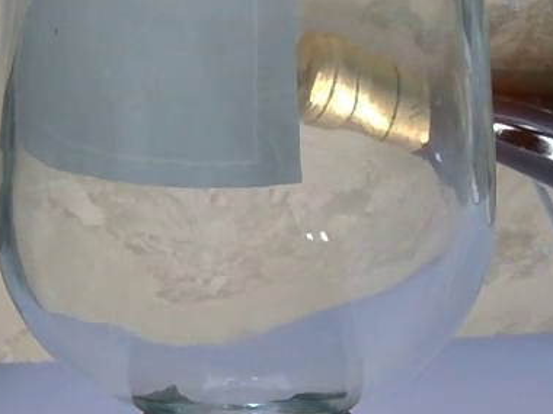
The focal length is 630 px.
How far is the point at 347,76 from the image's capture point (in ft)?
0.74

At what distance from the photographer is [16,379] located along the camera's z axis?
51.3 centimetres

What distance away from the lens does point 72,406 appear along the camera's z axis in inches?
20.19

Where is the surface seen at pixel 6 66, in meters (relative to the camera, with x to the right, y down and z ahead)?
(-0.103, -0.053, 0.239)

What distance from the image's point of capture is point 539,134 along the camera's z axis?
0.26m

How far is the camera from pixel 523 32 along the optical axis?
0.922 feet

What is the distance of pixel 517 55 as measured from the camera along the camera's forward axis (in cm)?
29.2

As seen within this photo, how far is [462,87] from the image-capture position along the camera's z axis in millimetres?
242

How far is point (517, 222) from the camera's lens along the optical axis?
423 millimetres

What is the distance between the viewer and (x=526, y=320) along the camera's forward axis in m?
0.58

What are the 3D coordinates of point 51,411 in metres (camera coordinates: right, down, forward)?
(-0.187, 0.170, 0.507)
